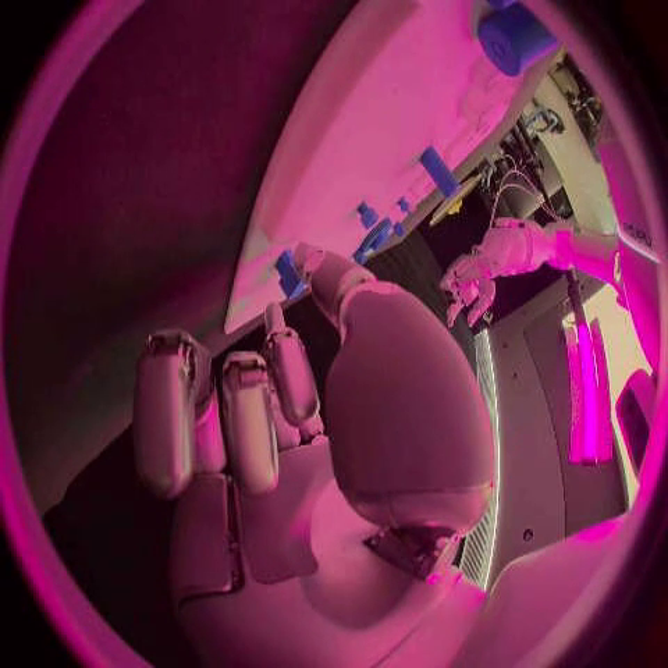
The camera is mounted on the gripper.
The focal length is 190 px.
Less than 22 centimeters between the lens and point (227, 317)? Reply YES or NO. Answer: YES
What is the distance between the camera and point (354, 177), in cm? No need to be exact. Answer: 9 centimeters
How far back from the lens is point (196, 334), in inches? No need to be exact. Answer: 5 inches
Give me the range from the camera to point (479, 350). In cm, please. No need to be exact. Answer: 209 centimeters
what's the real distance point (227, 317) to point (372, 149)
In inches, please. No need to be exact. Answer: 6 inches
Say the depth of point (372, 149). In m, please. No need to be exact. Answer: 0.08 meters
